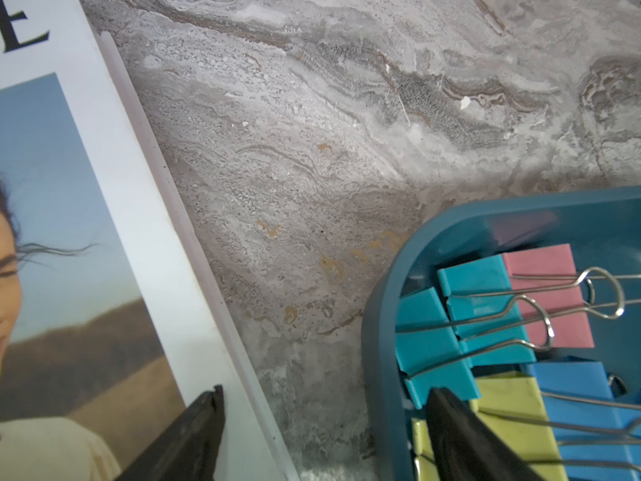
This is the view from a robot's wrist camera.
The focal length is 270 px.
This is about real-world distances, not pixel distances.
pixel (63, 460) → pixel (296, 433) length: 3 inches
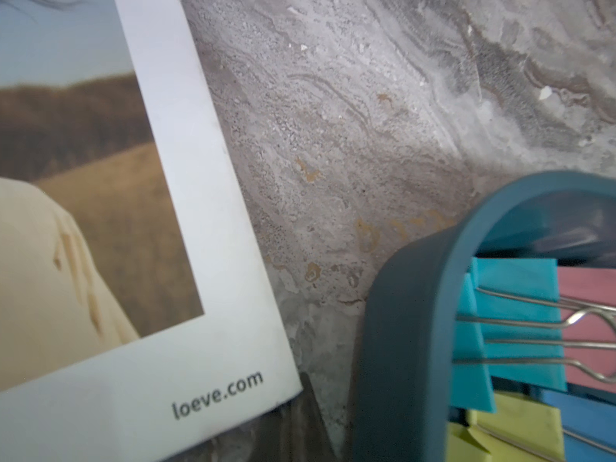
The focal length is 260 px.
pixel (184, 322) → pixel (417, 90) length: 6 inches
